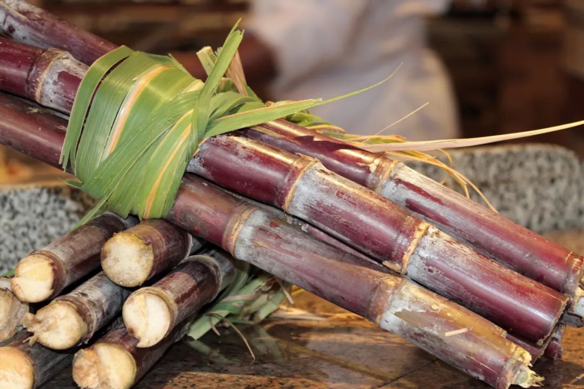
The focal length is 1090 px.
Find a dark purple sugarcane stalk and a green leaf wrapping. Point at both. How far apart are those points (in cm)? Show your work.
Dark purple sugarcane stalk: pixel (64, 258), depth ≈ 70.7 cm
Green leaf wrapping: pixel (152, 125), depth ≈ 74.1 cm
Difference in the image plane ≈ 10.3 cm
Depth difference = 74.1 − 70.7 = 3.4 cm
Total distance = √(difference in the image plane² + depth difference²) = √(10.3² + 3.4²) = 10.8 cm
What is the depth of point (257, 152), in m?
0.73
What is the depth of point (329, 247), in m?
0.73
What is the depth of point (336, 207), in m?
0.71
